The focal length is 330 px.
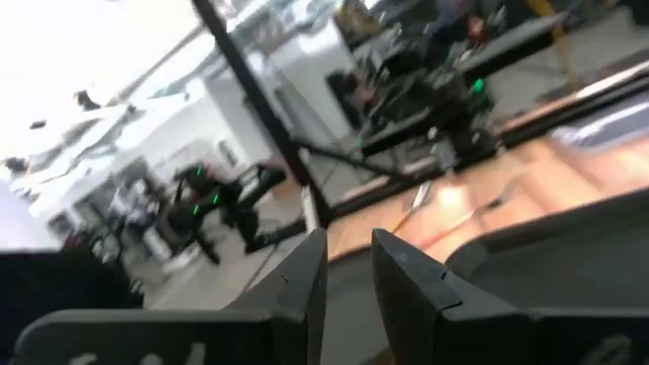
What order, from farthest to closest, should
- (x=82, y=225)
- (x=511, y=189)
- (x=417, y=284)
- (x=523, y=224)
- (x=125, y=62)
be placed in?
(x=125, y=62) > (x=82, y=225) > (x=511, y=189) > (x=523, y=224) > (x=417, y=284)

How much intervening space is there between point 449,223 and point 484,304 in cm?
49.1

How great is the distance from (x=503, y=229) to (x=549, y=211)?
0.084 m

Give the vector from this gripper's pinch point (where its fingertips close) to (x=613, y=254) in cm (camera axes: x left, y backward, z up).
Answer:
(-26.6, -20.1, -4.8)

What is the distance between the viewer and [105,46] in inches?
151.64

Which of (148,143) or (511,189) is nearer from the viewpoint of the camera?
(511,189)

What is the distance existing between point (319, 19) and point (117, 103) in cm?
278.7

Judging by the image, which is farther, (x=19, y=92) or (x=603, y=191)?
(x=19, y=92)

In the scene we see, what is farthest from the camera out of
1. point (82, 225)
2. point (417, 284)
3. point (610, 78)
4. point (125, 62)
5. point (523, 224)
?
point (125, 62)

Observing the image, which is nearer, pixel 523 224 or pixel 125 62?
pixel 523 224

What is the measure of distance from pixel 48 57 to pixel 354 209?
4.432 m

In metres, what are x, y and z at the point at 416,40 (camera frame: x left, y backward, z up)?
(-0.163, -0.574, 0.254)

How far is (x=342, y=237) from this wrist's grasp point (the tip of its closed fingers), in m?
0.588

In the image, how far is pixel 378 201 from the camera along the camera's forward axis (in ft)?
2.507

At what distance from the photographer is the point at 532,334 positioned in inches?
1.56

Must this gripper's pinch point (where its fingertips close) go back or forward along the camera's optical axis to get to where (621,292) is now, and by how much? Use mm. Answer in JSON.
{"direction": "forward", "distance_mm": 164}

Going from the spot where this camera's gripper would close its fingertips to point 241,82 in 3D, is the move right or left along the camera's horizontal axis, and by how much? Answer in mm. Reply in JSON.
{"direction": "left", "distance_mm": 194}

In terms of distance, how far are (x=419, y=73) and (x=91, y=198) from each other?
4089mm

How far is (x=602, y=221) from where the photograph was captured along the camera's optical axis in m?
0.346

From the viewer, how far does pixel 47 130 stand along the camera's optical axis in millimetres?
3653

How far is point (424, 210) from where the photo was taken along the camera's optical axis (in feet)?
2.004

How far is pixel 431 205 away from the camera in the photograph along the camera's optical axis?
2.011ft

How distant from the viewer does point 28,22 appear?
135.73 inches

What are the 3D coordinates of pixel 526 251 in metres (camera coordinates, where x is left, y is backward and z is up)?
(-0.232, -0.371, -0.076)

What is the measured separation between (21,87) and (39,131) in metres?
0.469

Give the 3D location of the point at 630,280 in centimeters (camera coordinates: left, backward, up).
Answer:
(-26.3, -27.9, -8.2)

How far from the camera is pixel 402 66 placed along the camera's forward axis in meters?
0.571
